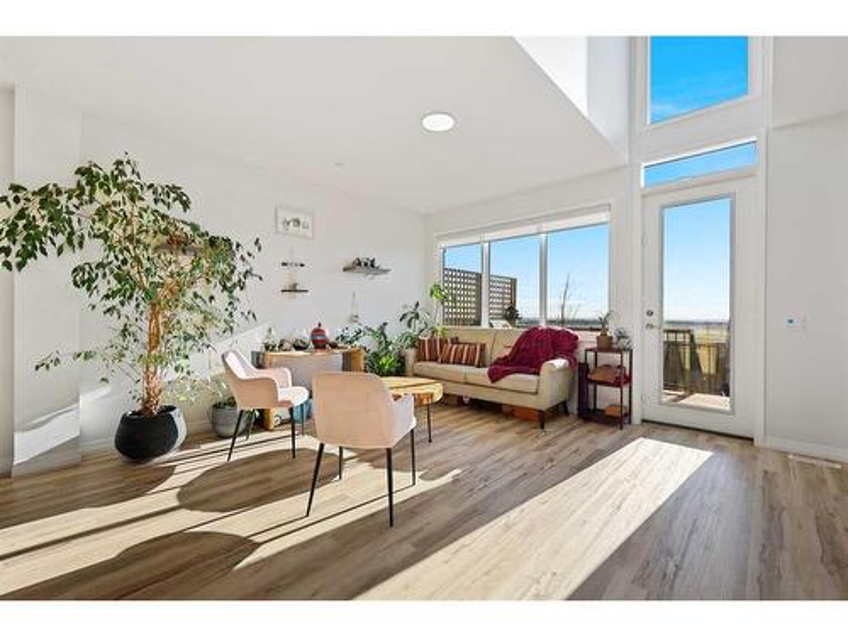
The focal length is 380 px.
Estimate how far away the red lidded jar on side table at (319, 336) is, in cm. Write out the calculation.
Edges: (319, 322), (319, 349)
Physical size: about 29.0 cm
Apparent size = 349 - 322 = 27 px
Distance = focal length * physical size / apparent size = 380 * 29.0 / 27 = 408.1 cm
